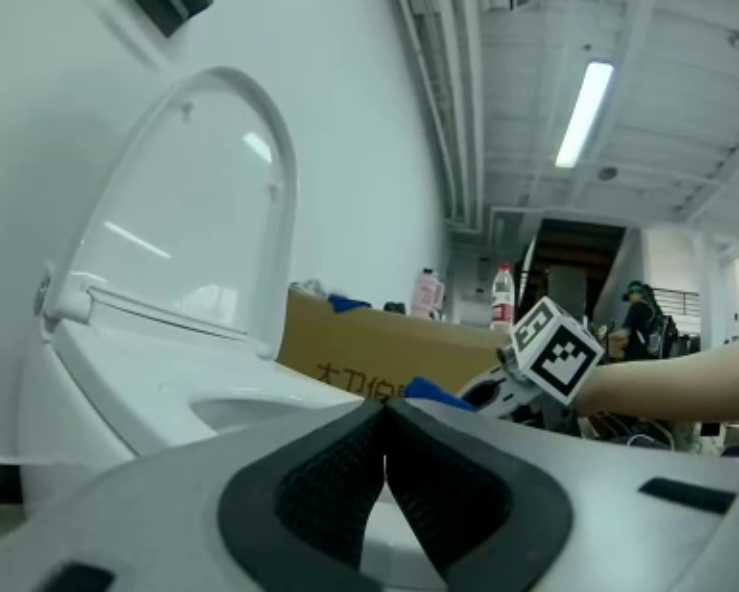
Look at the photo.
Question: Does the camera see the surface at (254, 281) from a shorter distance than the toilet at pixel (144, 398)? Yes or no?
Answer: no

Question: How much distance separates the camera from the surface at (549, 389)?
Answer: 0.243 metres, roughly.

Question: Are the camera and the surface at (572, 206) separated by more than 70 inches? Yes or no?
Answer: yes

